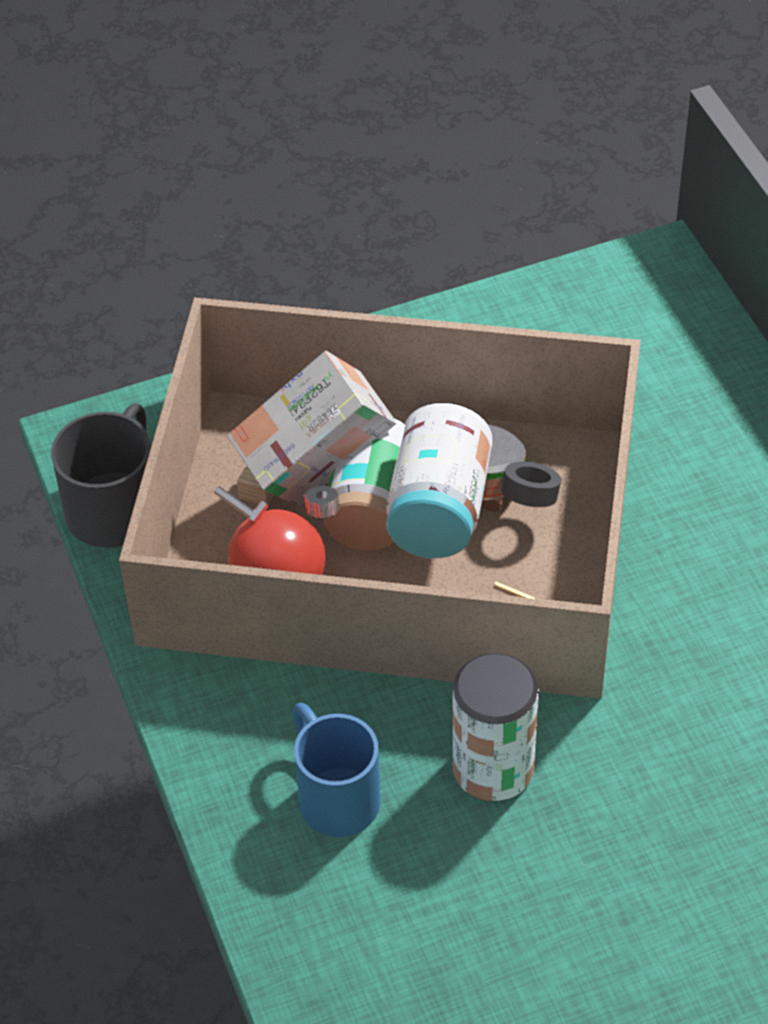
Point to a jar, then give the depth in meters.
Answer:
[438,481], 1.811 meters

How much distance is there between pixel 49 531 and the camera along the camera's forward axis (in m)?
2.85

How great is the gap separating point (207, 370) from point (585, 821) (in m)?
0.57

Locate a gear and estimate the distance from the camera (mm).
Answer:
(322, 501), 1878 mm

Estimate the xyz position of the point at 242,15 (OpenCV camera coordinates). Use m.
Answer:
(-0.224, -0.785, 3.490)

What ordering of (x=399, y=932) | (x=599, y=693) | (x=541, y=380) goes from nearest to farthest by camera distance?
(x=399, y=932), (x=599, y=693), (x=541, y=380)

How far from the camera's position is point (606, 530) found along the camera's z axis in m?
1.95

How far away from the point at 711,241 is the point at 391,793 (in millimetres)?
684

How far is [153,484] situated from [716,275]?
0.63 metres

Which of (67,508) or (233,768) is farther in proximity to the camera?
(67,508)

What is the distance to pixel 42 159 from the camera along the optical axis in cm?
329.0

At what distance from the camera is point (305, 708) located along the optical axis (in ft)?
5.79

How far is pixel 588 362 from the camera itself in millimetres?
1959

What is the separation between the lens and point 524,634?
70.55 inches

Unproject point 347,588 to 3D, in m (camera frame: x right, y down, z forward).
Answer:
(-0.029, 0.062, 1.780)

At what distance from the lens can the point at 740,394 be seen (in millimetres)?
2055

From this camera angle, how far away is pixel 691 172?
2.14m

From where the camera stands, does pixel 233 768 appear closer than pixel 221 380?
Yes

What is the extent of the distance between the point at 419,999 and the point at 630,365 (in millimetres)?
584
